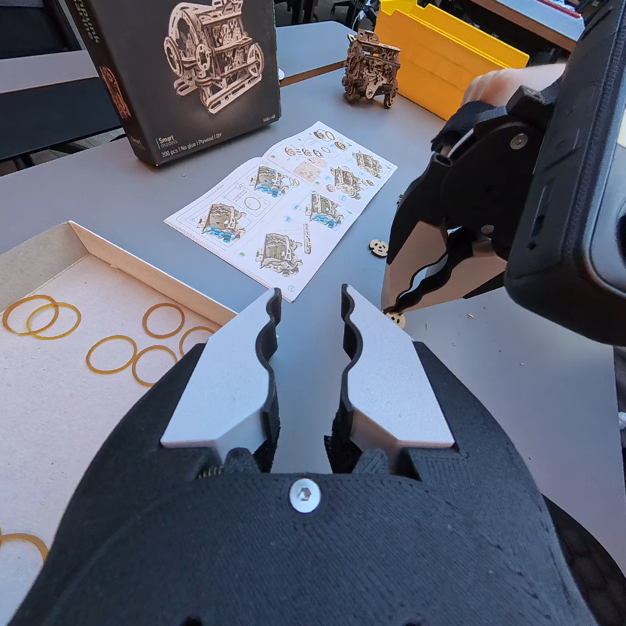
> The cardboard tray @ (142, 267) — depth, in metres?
0.187
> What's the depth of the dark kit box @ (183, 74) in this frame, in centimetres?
24.3
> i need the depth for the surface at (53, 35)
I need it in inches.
32.1
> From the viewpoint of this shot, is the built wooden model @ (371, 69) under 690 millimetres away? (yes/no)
yes
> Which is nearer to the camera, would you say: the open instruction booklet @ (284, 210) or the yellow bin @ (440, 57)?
open instruction booklet
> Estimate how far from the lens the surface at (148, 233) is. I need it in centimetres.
23.3
